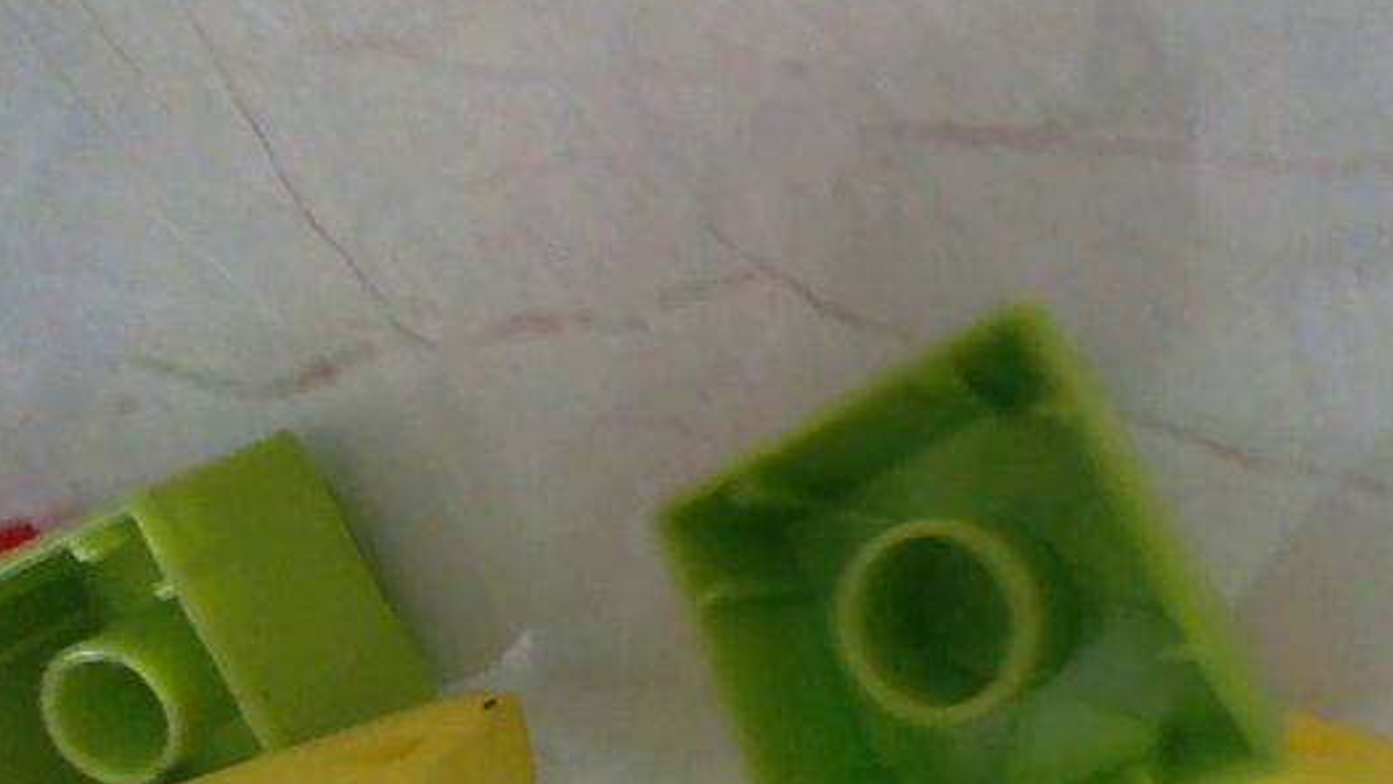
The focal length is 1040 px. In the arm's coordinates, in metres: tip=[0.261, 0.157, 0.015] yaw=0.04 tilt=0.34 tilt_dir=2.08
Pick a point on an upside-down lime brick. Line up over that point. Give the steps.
Upside-down lime brick: pixel (957, 626)
Going straight down, the gripper lands at: (828, 743)
Gap right in the picture ≈ 0.012 m
Gap up in the picture ≈ 0.016 m
Picture right, in the arm's axes = (cos(yaw), sin(yaw)) = (cos(0.04), sin(0.04)) = (0.999, 0.040)
Picture up, in the arm's axes = (-sin(yaw), cos(yaw)) = (-0.040, 0.999)
Move = gap right * picture right + gap up * picture up = 0.012 * (0.999, 0.040) + 0.016 * (-0.040, 0.999) = (0.011, 0.016) m
New position = tip + move = (0.261, 0.157) + (0.011, 0.016) = (0.272, 0.173) m
Length of the move = sqrt(0.011^2 + 0.016^2) = 0.019 m
Lined up before the move (within 0.02 m)? 0.019 < 0.02, so yes
